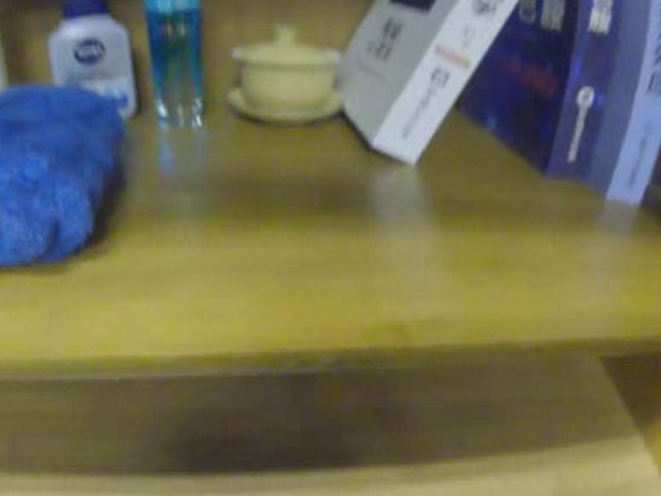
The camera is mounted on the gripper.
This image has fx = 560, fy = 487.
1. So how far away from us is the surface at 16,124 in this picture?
24.5 cm
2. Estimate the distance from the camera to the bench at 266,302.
21.5 cm
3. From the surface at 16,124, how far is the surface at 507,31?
34.6 cm
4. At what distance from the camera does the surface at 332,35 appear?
45.9 cm
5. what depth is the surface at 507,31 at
39.0 cm
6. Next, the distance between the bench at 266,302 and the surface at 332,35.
34.3 cm
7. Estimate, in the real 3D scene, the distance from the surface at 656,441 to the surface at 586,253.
14.9 cm
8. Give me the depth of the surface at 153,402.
30.4 cm
